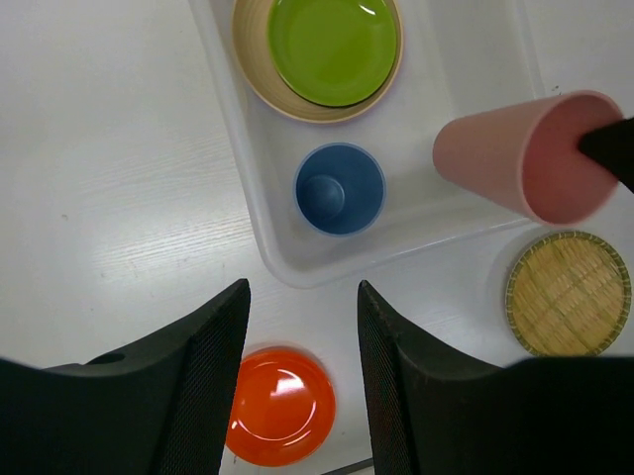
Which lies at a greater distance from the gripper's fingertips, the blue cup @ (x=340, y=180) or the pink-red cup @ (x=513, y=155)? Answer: the blue cup
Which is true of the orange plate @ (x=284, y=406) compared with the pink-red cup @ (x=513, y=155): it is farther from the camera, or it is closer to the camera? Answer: farther
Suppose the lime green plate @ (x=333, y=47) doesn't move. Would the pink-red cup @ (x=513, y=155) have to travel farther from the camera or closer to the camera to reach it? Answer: farther
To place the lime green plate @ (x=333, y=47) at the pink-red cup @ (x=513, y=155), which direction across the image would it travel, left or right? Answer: right
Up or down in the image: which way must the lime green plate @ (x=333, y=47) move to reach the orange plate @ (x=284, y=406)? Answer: down
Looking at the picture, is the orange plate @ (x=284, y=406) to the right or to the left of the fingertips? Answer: left
